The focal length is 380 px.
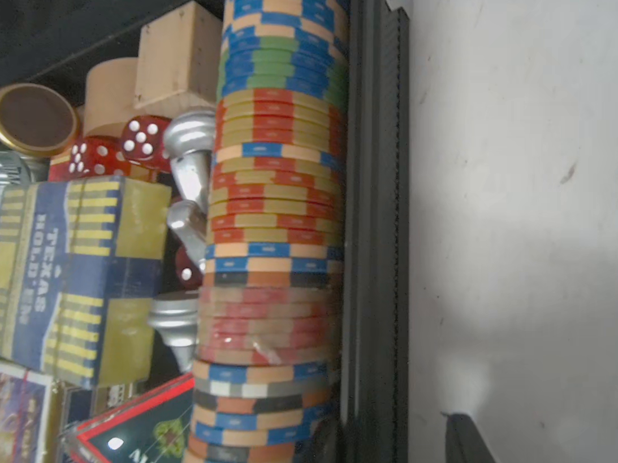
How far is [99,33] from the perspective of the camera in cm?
15.8

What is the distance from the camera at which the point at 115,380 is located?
13.5cm

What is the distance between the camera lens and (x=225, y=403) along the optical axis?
91 millimetres

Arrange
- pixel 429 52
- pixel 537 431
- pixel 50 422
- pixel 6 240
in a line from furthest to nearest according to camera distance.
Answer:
pixel 6 240 > pixel 50 422 > pixel 429 52 > pixel 537 431

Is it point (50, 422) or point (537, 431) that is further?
point (50, 422)

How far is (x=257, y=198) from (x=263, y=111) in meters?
0.02

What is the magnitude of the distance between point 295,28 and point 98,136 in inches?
3.89

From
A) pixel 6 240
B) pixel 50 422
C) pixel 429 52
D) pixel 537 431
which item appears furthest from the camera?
pixel 6 240

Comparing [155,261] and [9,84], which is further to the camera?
[9,84]

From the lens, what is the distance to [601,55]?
0.294 feet

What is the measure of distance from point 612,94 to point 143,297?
15.5 cm

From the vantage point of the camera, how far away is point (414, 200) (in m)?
0.12

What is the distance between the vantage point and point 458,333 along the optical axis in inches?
4.13

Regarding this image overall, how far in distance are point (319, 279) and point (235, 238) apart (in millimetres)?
22

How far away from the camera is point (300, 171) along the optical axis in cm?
9.4

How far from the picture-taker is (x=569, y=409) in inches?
3.48

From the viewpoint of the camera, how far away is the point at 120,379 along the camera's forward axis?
0.14 metres

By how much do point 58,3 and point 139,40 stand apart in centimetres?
5.0

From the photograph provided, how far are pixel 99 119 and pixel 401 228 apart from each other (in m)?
0.12

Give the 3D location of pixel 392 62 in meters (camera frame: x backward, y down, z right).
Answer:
(-0.102, -0.044, 0.024)

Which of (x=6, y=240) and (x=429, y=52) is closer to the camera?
(x=429, y=52)

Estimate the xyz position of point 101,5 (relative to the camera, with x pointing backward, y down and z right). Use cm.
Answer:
(-15.3, -8.2, -7.9)

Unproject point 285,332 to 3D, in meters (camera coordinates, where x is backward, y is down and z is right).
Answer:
(-0.091, 0.022, -0.005)
